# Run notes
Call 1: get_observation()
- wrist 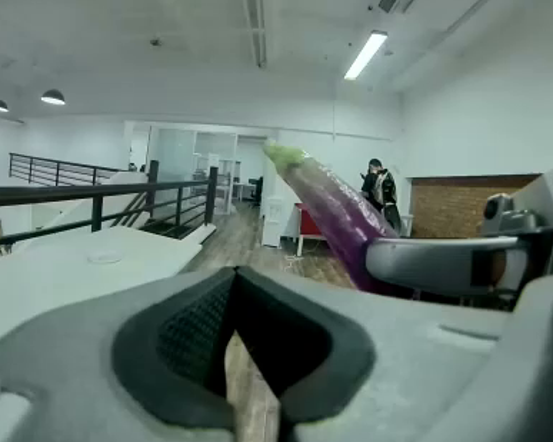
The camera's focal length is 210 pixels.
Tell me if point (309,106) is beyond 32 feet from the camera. no
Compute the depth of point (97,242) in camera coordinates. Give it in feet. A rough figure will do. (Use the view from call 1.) 3 feet
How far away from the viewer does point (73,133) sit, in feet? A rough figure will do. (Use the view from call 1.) 14 feet
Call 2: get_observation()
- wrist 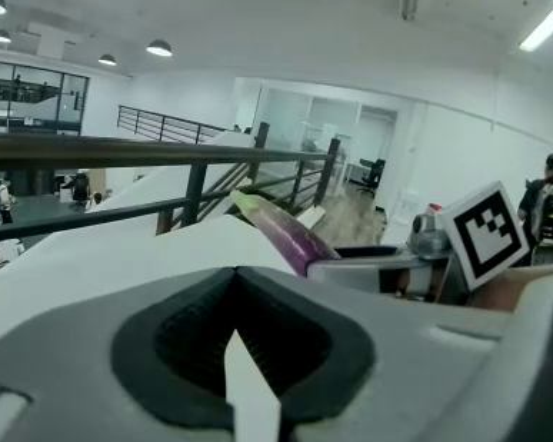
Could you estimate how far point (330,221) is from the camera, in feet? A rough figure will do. 12 feet
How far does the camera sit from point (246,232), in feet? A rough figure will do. 3 feet
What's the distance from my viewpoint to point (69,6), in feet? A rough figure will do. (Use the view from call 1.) 4 feet
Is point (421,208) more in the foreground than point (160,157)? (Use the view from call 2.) no
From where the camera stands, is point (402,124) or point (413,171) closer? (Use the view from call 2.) point (413,171)
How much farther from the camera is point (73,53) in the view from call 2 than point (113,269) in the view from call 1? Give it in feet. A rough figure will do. 8 feet
